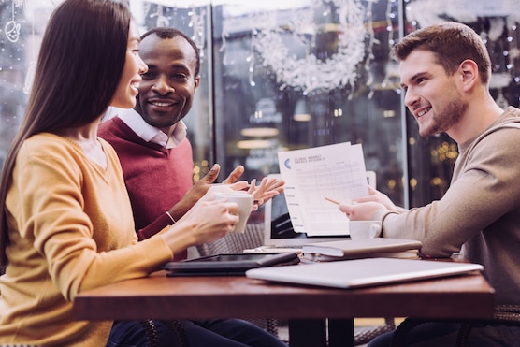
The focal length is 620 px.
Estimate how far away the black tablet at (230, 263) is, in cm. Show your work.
Endpoints: (163, 266), (294, 263)
True size ~ 26.2 cm
Size in the image = sqrt((294 - 163)**2 + (266 - 263)**2) = 131 px
Depth = focal length * true size / size in the image = 620 * 26.2 / 131 = 124.0 cm
